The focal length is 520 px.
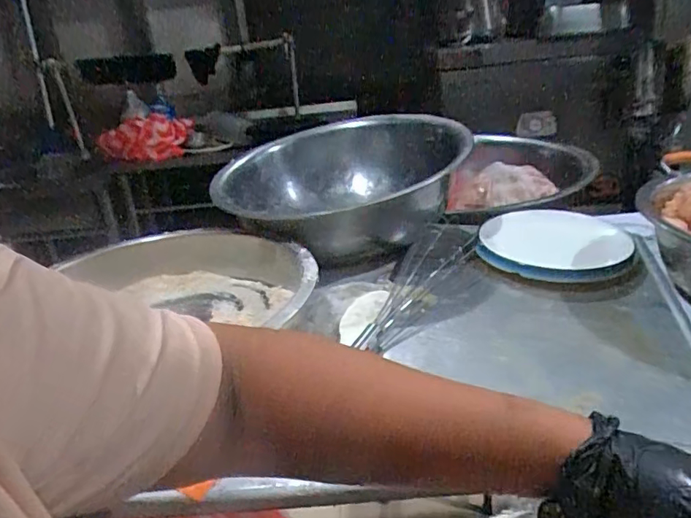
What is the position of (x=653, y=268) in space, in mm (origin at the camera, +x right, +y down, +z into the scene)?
(389, 12, 661)

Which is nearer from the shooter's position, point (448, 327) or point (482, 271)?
point (448, 327)

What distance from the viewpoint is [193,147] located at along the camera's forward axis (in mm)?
2170

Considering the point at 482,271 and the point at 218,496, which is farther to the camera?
the point at 482,271

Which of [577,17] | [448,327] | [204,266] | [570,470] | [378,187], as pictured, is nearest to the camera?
[570,470]

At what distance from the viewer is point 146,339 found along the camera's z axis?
246 mm

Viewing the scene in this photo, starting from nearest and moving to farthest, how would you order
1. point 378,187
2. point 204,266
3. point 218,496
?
point 218,496
point 204,266
point 378,187

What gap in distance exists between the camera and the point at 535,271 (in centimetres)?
66.0

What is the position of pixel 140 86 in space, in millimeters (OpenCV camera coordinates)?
(-912, -769, 2328)

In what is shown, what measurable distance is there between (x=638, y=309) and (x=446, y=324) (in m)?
0.214

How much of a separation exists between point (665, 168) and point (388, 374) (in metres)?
0.658

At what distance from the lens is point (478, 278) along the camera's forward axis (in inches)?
26.55

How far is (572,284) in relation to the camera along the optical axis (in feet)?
2.117

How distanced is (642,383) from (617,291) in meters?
0.155

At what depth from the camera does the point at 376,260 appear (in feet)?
2.456

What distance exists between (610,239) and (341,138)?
510 millimetres

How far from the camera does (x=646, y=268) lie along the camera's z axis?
0.659 meters

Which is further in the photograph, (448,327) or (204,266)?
(204,266)

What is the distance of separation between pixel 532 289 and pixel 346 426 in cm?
44.1

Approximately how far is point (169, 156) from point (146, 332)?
2105 mm

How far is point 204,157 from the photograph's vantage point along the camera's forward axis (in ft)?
6.863

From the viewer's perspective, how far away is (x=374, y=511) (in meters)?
1.429

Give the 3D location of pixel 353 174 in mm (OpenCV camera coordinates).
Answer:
(15, -161, 1000)
